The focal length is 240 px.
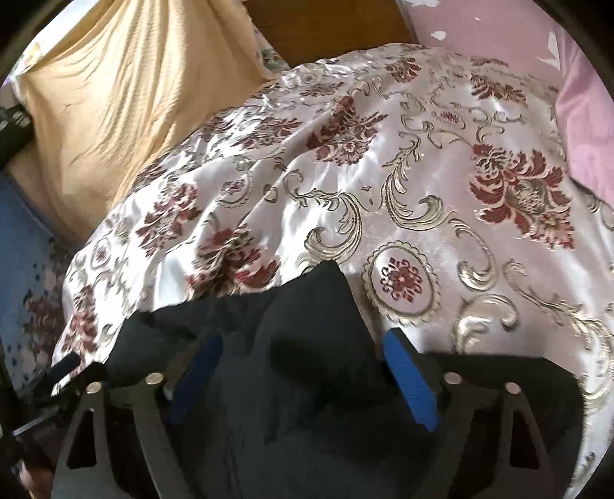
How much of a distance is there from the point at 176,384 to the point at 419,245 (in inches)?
8.02

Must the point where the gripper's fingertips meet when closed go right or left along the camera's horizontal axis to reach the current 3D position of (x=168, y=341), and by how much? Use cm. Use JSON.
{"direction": "left", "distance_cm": 12.0}

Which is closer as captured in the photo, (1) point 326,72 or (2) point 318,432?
(2) point 318,432

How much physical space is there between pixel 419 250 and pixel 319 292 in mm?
101

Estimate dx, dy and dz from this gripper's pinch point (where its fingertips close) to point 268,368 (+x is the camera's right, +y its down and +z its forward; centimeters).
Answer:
(-2.2, 2.6, 0.2)

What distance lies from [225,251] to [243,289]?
47 millimetres

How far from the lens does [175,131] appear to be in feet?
1.94

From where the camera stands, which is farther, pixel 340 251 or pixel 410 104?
pixel 410 104

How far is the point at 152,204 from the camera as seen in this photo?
0.39m

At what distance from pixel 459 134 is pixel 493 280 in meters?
0.24

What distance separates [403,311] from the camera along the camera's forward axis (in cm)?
16.6

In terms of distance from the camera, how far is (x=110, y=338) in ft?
0.82

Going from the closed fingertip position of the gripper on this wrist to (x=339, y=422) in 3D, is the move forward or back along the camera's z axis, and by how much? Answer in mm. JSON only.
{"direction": "back", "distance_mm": 23}

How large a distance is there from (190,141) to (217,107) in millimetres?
236

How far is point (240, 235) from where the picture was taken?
0.26 metres

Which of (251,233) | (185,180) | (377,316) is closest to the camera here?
(377,316)

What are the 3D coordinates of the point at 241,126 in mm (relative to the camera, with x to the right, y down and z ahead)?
(-172, -392, 562)

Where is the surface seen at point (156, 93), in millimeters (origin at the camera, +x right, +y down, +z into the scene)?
(-522, -614, 545)

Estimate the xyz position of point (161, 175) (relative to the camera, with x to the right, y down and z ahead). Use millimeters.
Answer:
(-373, -238, 505)

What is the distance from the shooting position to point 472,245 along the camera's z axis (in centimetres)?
17.2

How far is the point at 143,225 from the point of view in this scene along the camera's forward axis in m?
0.38

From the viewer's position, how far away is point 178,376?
0.07m

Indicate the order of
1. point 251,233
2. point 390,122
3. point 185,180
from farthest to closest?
point 185,180, point 390,122, point 251,233

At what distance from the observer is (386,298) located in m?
0.18

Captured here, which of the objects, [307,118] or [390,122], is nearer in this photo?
[390,122]

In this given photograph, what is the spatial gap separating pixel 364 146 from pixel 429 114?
0.489ft

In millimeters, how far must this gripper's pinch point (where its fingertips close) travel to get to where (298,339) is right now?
15
